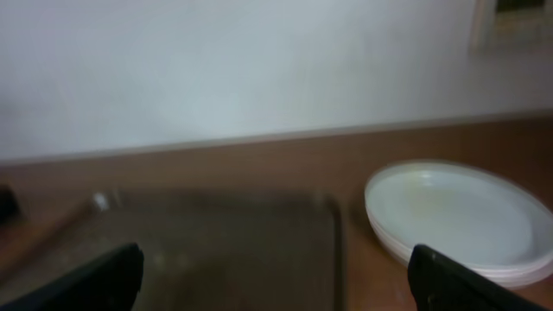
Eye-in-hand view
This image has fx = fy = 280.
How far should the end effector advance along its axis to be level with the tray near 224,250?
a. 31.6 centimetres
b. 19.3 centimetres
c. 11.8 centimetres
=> b.
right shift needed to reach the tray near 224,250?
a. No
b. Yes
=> a.
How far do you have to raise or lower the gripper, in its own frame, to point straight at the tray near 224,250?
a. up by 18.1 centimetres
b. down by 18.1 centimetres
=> b.
